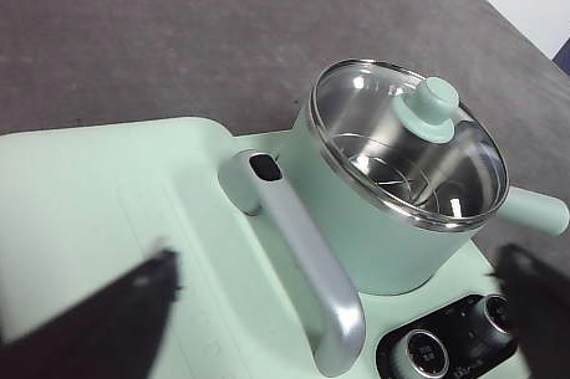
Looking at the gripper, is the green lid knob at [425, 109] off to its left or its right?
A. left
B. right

B

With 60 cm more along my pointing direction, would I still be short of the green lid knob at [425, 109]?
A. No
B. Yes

A

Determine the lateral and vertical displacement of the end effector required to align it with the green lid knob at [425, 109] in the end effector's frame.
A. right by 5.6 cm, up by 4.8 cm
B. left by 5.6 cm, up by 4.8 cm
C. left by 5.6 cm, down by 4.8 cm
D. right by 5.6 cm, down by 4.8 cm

D

